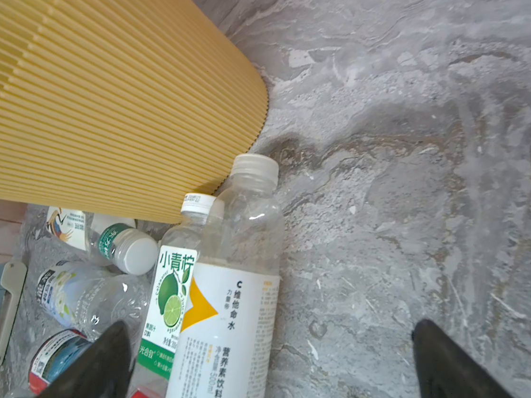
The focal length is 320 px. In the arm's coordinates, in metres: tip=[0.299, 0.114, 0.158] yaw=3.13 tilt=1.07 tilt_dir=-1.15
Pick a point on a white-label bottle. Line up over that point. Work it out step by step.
White-label bottle: pixel (214, 394)
Going straight down, the gripper lands at: (407, 329)
Offset right in the image ≈ -0.103 m
Offset up in the image ≈ -0.032 m
Image right, in the arm's axes = (cos(yaw), sin(yaw)) = (cos(3.13), sin(3.13)) = (-1.000, 0.012)
Image up, in the arm's axes = (-sin(yaw), cos(yaw)) = (-0.012, -1.000)
Move = offset right * image right + offset up * image up = -0.103 * (-1.000, 0.012) + (-0.032) * (-0.012, -1.000) = (0.103, 0.031) m
Target = tip + move = (0.299, 0.114) + (0.103, 0.031) = (0.402, 0.145) m
Distance to move = sqrt(0.103^2 + 0.031^2) = 0.108 m
Lined up already (within 0.02 m)? 0.108 >= 0.02, so no
